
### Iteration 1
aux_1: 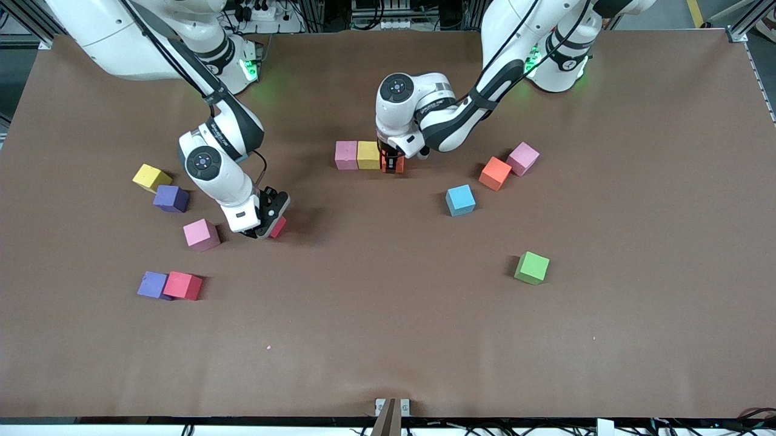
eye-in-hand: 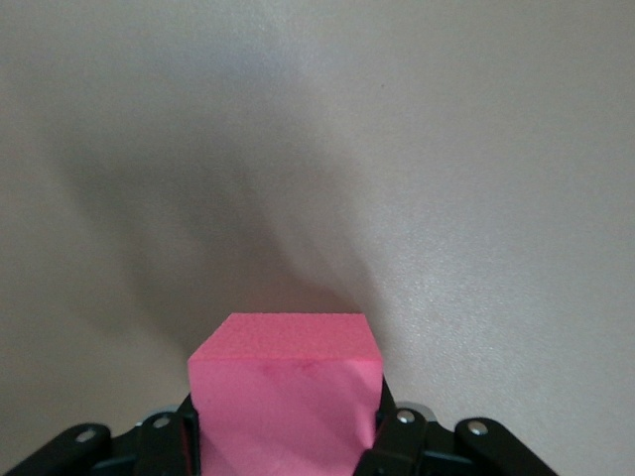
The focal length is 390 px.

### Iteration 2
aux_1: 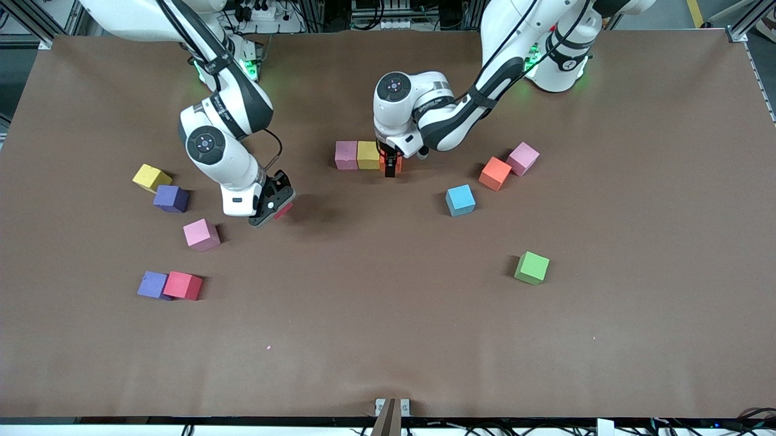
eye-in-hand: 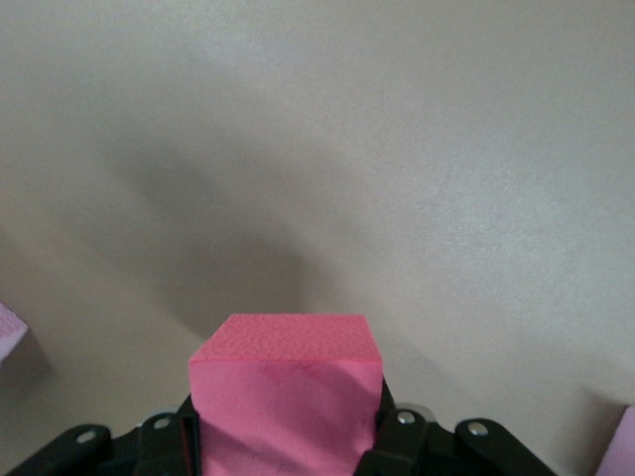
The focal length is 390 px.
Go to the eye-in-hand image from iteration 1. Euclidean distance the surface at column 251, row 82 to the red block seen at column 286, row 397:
5.1in
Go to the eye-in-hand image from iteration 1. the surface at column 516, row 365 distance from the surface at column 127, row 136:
8.0in
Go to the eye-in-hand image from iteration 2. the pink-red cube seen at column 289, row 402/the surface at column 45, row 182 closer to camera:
the pink-red cube seen at column 289, row 402
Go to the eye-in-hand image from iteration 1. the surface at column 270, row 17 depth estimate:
6.5in
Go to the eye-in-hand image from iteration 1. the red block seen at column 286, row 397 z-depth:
4.6in
